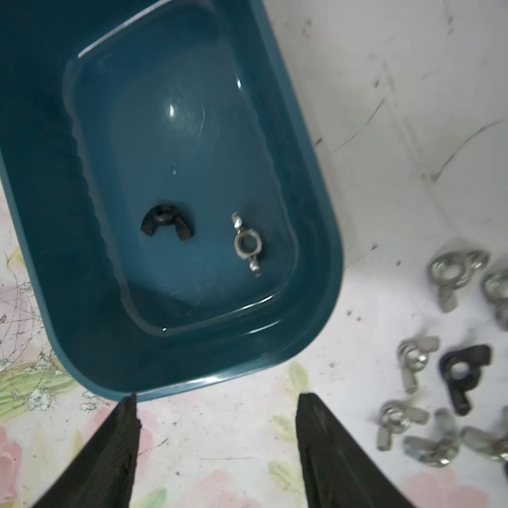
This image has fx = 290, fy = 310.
Which appears later when sweeping across the photo from right to left, the silver nut at column 247, row 244 or the black nut at column 164, row 211?
1. the black nut 2. the silver nut
1
A crop window is centered on the silver nut at column 247, row 244. To re-center it on the black nut at column 164, row 211, which way should it slide, right or left?
1. left 2. right
1
